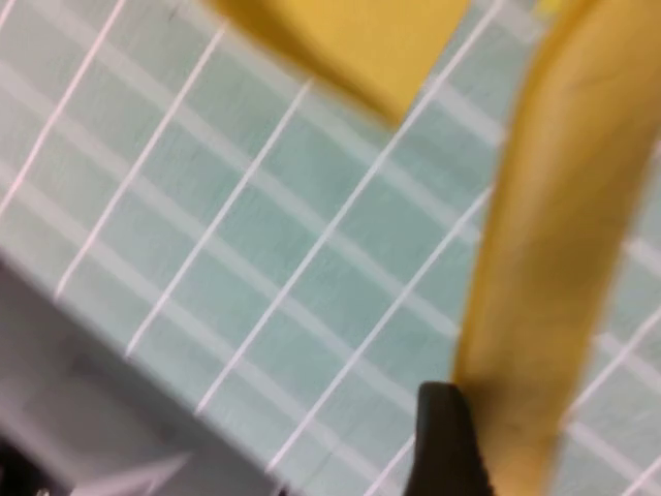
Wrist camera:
### Please report the distance between the lens and the surface at (29, 249). Answer in centimetres. A rough figure will do.
I'd estimate 32 centimeters.

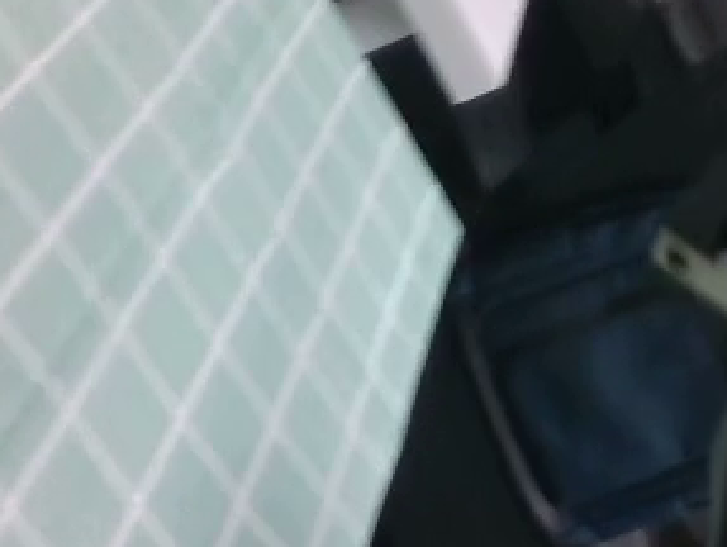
### Please report the distance between the lens and the surface at (492, 449). Answer in centimetres. A rough figure will do.
I'd estimate 154 centimeters.

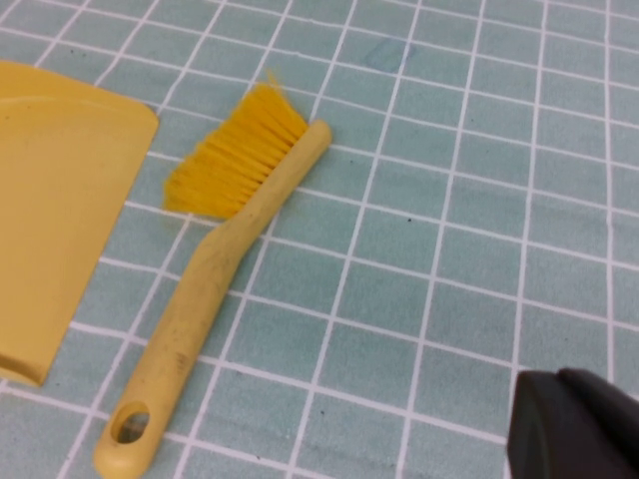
### Please report the distance between the lens and the surface at (32, 420). Answer in centimetres. A rough figure will do.
I'd estimate 28 centimeters.

